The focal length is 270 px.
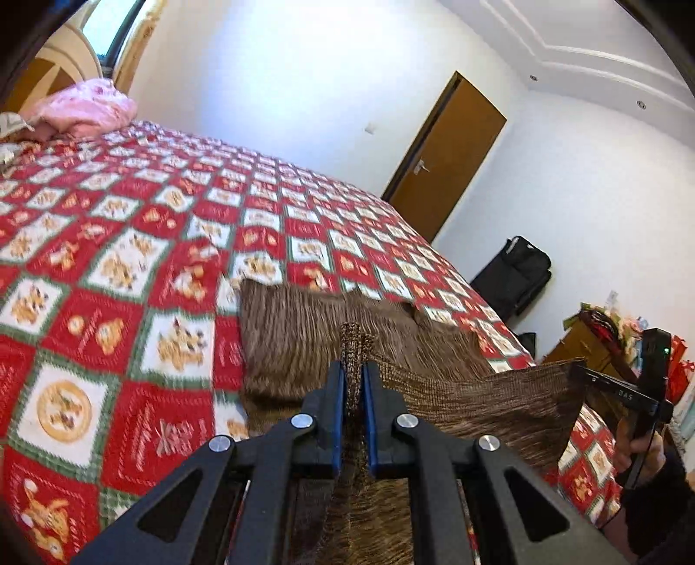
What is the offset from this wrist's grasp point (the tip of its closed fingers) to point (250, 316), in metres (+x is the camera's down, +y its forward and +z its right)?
(-0.017, 0.146, -0.108)

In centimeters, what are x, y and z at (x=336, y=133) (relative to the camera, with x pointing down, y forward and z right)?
(-143.3, 199.0, -12.0)

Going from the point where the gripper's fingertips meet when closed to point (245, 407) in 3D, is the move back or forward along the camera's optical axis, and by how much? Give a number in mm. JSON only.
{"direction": "forward", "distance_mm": 64}

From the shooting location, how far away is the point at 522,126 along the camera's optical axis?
2.030 m

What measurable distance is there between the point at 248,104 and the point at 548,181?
2685 mm

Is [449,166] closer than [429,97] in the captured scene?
No

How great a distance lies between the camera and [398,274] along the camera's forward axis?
0.618 meters

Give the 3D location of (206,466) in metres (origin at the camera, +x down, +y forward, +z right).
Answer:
(0.044, 0.052, -0.037)

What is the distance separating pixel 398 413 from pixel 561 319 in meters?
2.216

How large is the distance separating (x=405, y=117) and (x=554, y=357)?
2.300 meters

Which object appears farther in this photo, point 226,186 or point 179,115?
point 179,115

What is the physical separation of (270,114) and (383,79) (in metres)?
1.032

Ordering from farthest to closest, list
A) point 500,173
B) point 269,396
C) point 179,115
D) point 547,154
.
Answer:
point 500,173 → point 547,154 → point 179,115 → point 269,396

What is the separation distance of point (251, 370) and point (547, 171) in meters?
2.816

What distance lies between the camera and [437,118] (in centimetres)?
203.0

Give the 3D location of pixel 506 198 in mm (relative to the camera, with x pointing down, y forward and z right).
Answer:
(-1017, 2227, 1575)

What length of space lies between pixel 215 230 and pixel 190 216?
0.063 m

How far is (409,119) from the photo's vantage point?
206.2 centimetres

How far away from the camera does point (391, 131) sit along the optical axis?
82.89 inches

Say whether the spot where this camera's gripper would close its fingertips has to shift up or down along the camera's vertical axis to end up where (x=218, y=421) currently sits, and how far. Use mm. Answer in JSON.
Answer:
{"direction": "down", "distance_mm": 62}

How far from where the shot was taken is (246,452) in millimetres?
64

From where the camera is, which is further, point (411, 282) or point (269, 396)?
point (411, 282)

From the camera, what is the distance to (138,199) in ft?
1.148

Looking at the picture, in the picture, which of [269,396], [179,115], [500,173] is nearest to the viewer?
[269,396]

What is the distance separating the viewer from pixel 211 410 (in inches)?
7.20

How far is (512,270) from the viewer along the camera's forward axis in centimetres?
198.4

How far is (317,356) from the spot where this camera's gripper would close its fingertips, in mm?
144
